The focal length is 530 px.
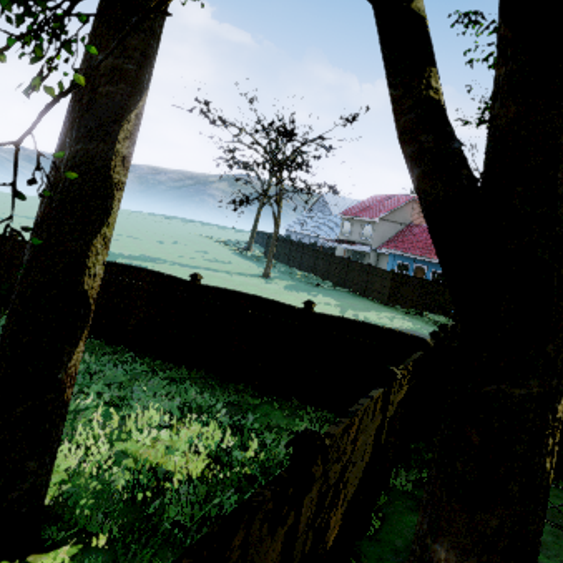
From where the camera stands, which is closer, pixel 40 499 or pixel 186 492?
pixel 40 499

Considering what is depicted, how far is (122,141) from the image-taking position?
21.1 feet

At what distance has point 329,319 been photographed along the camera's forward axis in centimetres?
1306

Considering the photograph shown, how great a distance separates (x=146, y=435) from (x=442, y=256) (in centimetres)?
959

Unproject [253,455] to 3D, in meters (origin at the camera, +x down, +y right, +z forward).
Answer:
(3.11, -0.42, 9.94)

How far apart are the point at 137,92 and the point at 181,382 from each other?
28.4 ft

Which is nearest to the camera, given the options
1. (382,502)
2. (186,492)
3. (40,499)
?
(40,499)

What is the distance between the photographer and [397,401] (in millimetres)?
8686

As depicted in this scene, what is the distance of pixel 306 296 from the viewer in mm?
33734

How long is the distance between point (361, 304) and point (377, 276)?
4131 mm

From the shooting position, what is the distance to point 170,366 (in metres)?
14.8

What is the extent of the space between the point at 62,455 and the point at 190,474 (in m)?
1.98

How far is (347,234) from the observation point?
5923cm

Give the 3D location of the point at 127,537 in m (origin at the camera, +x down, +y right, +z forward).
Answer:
(3.25, -1.91, 7.36)

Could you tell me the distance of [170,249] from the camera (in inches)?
2010

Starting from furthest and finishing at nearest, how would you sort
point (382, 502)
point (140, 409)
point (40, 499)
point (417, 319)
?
point (417, 319) → point (140, 409) → point (382, 502) → point (40, 499)

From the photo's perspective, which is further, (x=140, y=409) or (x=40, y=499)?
(x=140, y=409)

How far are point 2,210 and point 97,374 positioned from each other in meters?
56.1

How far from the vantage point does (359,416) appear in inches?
256

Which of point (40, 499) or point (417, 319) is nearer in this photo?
point (40, 499)

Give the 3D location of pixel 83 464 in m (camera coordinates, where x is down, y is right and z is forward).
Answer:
(2.80, -2.98, 8.93)

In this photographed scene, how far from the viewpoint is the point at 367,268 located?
3885 cm

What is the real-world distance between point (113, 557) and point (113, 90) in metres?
5.64
